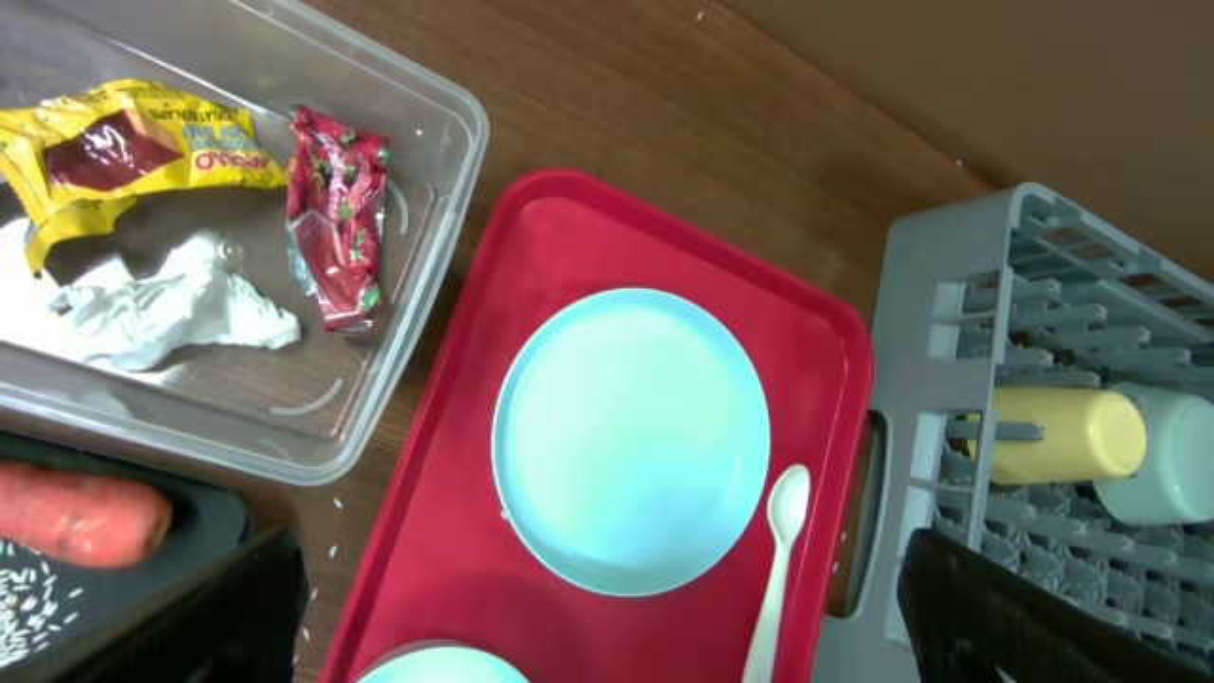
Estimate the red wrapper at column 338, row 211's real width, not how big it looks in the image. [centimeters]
About 4.6 cm

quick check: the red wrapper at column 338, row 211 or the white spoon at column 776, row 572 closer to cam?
The red wrapper

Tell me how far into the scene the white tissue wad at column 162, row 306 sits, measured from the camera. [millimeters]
About 295 mm

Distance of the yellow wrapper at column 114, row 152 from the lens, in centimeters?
About 26.6 cm

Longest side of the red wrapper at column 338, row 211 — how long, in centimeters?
About 11.0 cm

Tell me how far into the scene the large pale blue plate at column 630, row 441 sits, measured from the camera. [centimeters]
About 39.3 cm

